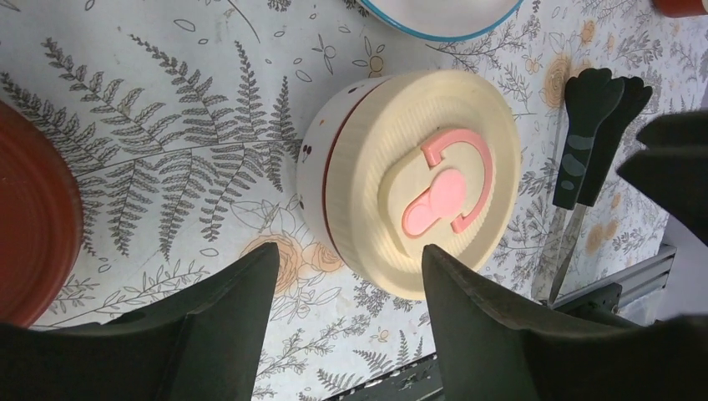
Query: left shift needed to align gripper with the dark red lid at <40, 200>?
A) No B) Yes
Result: B) Yes
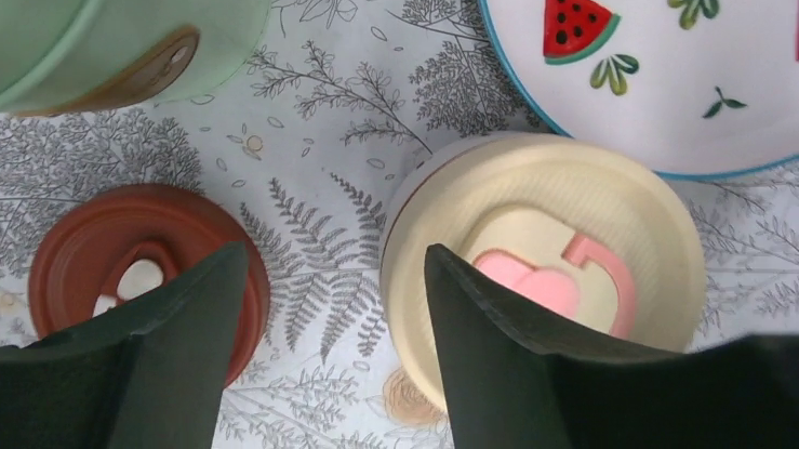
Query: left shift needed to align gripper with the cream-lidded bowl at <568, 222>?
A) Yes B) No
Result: B) No
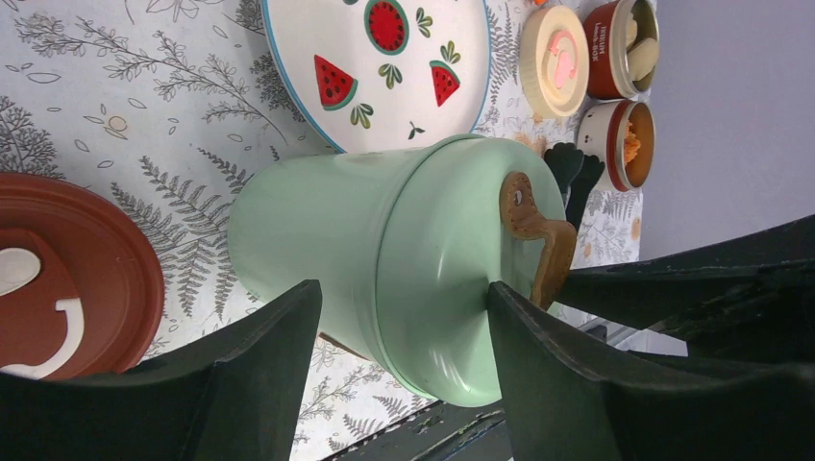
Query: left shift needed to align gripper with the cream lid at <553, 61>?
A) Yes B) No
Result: B) No
